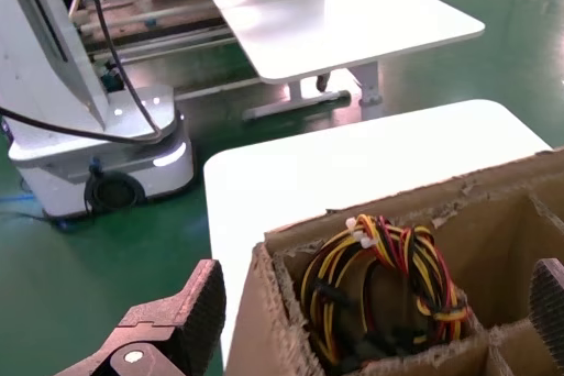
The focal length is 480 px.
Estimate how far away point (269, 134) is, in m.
2.249
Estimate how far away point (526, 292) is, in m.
0.348
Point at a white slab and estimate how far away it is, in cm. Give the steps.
Location: (312, 29)
Opposite edges: (232, 31), (483, 31)
Span in pixels = 483 - 232 = 251 px
Physical span ~ 68.4 cm
Distance = focal length * physical span / span in pixels = 480 * 68.4 / 251 = 130.8 cm
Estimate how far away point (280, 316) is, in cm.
23.9
